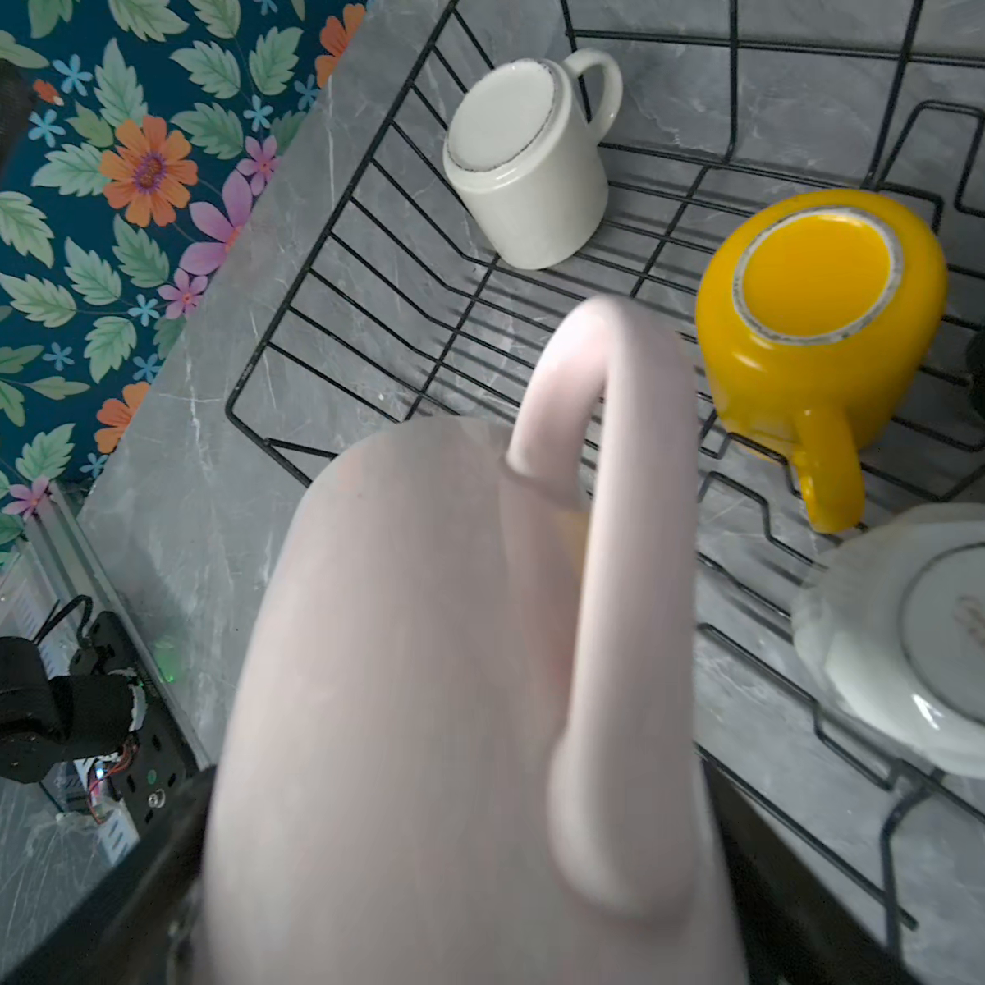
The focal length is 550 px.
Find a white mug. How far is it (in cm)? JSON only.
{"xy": [522, 162], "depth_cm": 30.2}
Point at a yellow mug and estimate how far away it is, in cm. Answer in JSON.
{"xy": [822, 289], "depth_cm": 19.6}
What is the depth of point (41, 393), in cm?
61.1
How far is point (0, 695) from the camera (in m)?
0.38
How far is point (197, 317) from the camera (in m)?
0.61
